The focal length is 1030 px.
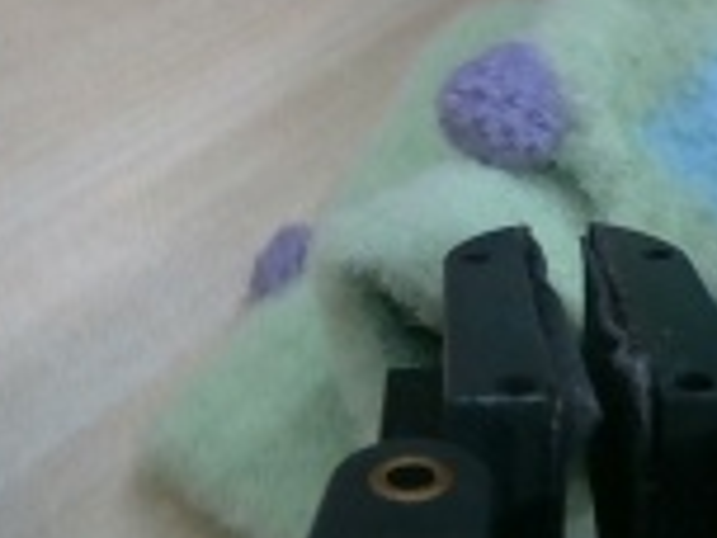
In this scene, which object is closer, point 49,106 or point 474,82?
point 474,82

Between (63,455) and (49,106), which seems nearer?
(63,455)

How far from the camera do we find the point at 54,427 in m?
0.144

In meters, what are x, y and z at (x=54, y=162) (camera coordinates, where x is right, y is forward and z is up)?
(-0.046, 0.164, 0.016)

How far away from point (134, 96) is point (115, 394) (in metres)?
0.053

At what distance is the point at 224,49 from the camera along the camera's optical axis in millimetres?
186

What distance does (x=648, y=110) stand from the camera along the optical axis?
0.122 meters

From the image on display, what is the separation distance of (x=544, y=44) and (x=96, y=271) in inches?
2.90

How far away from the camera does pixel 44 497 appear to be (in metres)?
0.139

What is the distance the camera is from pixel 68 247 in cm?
15.7

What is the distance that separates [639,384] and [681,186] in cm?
4.0

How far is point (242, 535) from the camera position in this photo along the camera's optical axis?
138 mm

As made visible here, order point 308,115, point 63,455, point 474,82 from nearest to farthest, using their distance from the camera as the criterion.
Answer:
point 474,82, point 63,455, point 308,115

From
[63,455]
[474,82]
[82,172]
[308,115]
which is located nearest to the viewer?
[474,82]

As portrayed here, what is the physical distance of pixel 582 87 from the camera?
11.8 centimetres

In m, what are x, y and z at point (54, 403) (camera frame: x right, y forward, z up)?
(-0.041, 0.145, -0.018)

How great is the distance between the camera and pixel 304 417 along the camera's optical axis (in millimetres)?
123

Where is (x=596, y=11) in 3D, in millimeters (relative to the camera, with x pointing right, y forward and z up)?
(32, 132, 34)

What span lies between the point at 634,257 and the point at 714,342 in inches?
0.62

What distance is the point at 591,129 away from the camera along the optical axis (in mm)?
111

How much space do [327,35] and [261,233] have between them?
0.156 ft

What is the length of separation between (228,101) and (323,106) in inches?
0.67

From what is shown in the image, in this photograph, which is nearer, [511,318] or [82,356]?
[511,318]
